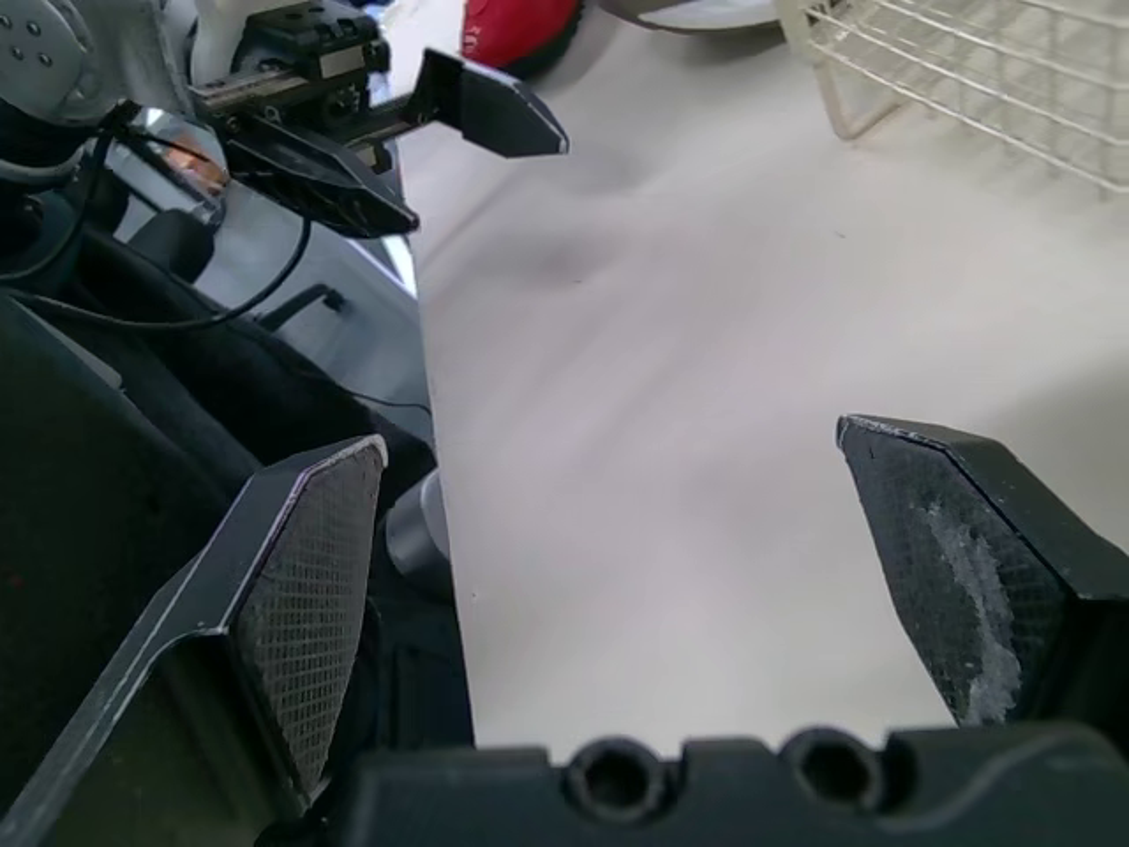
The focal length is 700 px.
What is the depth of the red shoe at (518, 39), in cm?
39.9
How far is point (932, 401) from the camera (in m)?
0.18
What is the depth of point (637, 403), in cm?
23.4
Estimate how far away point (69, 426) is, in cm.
21.6
